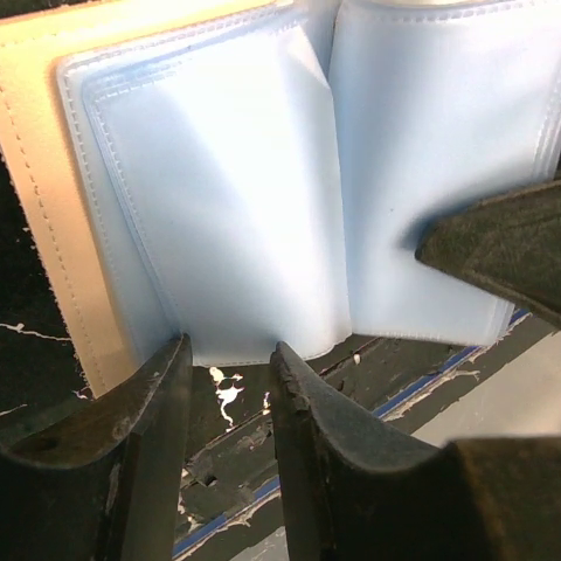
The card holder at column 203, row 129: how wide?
62 mm.

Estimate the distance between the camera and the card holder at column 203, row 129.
105 mm.

